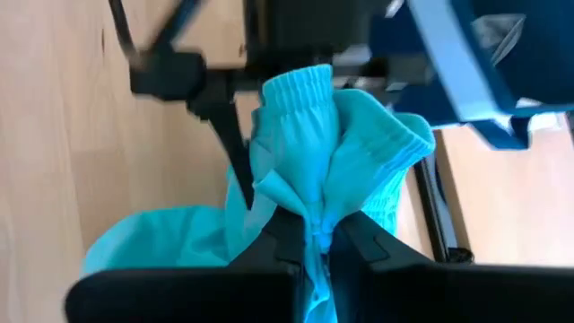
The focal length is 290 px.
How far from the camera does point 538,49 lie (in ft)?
1.27

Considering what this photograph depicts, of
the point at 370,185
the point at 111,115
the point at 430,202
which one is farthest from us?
the point at 430,202

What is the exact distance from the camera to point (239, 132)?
18.4 cm

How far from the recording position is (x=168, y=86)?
161 millimetres

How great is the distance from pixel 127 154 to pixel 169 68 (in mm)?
195

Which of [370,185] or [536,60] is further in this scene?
[536,60]

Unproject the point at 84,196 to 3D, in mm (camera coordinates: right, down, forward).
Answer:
(-203, 36, 292)

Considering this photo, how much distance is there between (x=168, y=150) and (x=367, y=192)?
0.30m

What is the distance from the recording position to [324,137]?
93 mm

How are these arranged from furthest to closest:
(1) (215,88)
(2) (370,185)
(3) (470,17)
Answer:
1. (3) (470,17)
2. (1) (215,88)
3. (2) (370,185)

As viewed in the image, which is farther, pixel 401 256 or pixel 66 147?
pixel 66 147

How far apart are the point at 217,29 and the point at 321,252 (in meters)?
0.39

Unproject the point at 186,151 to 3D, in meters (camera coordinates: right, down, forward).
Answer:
(-0.120, -0.012, 0.349)

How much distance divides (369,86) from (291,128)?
120 millimetres

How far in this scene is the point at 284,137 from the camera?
93 mm

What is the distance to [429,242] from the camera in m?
0.54

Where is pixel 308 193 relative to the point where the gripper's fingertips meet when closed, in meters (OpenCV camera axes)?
(-0.004, -0.009, -0.020)

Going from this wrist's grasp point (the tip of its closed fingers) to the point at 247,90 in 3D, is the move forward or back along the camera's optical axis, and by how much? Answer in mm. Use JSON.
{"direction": "forward", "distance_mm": 79}

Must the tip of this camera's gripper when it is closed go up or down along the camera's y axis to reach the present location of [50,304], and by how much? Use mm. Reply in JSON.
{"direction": "down", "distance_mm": 114}

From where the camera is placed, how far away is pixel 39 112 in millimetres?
284

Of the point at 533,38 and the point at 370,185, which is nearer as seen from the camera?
the point at 370,185

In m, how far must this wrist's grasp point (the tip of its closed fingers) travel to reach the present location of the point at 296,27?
0.09

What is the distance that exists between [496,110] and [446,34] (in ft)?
0.25

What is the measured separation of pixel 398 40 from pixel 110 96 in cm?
30.8

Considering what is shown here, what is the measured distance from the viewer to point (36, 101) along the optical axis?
11.18 inches

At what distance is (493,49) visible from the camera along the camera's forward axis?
405mm

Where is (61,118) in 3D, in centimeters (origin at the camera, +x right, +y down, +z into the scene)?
(-22.7, -4.3, 29.2)
